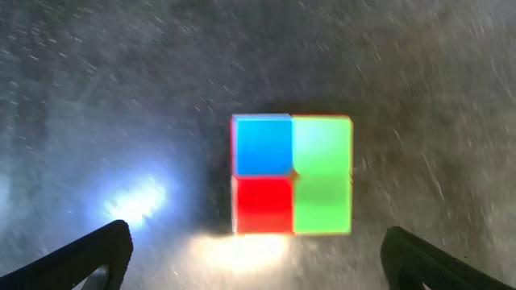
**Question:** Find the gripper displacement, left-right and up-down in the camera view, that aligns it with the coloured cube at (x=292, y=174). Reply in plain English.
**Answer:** Adjust 1.4 centimetres right and 1.3 centimetres up.

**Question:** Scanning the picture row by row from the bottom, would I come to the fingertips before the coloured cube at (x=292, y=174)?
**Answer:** Yes.

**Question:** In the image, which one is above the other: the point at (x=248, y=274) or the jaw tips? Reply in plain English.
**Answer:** The jaw tips appear above the point at (x=248, y=274) in the image.

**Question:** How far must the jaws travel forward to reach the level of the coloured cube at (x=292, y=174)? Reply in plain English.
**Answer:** 1.7 centimetres forward.

